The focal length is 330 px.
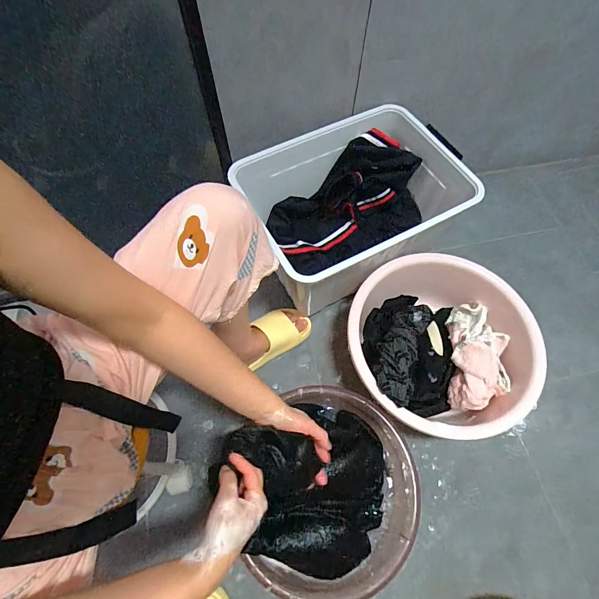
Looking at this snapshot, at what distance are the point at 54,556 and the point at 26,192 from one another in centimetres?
39.0

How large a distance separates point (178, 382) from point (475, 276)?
2.267ft

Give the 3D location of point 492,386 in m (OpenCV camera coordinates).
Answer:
(0.393, 0.176, 0.680)

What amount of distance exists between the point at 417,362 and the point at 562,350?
1.444 ft

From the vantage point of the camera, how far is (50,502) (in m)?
0.350

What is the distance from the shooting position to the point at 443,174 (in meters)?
0.739

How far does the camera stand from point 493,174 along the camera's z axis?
3.442 ft

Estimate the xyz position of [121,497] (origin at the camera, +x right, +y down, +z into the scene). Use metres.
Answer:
(-0.226, 0.251, 0.423)

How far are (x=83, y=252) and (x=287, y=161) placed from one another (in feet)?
1.725

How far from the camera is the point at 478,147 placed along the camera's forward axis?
1021 mm

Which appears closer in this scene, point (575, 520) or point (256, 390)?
point (256, 390)

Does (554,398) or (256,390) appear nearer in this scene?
(256,390)

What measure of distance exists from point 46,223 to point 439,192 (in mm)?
744

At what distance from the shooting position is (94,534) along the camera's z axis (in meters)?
0.419

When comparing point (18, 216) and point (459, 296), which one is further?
point (459, 296)

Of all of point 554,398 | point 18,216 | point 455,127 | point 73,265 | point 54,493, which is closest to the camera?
point 18,216

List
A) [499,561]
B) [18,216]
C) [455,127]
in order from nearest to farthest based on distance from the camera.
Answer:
[18,216] < [499,561] < [455,127]

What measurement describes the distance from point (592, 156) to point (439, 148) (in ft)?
2.361

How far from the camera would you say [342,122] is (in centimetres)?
74.0

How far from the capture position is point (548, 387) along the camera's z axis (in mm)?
794

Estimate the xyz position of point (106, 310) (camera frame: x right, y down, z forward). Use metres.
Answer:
(-0.202, 0.012, 0.350)

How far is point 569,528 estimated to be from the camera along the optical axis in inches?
25.72

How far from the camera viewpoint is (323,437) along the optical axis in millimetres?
504
